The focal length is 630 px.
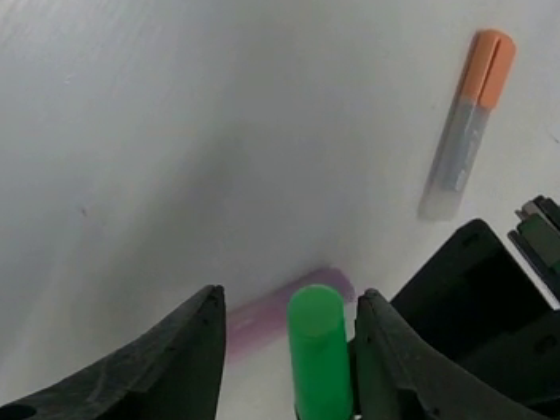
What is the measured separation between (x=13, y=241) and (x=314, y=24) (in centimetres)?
17.4

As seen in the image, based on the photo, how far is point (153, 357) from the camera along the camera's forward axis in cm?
10.0

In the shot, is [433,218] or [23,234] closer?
[23,234]

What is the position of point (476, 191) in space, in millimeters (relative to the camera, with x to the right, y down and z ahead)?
(131, -12, 410)

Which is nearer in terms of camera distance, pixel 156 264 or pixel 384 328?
pixel 384 328

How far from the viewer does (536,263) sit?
0.546 ft

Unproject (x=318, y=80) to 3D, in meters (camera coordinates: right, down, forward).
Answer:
(0.021, -0.067, 0.326)

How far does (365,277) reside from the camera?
1.254 ft

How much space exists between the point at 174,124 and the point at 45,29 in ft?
0.222

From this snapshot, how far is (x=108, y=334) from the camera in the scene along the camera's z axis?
12.15 inches

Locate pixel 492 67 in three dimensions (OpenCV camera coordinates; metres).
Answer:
(0.126, -0.084, 0.365)

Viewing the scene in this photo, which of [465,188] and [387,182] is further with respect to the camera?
[465,188]

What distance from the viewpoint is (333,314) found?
16.5cm

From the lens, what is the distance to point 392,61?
0.345m

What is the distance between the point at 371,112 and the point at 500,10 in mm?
109

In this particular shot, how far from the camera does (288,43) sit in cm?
31.1

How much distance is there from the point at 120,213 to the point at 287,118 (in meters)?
0.096

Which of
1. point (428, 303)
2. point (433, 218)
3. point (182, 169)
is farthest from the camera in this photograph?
point (433, 218)

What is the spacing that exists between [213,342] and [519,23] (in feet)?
1.094

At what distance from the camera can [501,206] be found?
42.7 centimetres

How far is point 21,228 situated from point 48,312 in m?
0.043

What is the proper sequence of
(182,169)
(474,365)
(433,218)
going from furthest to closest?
(433,218)
(182,169)
(474,365)

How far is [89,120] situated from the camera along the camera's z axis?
27.5 cm
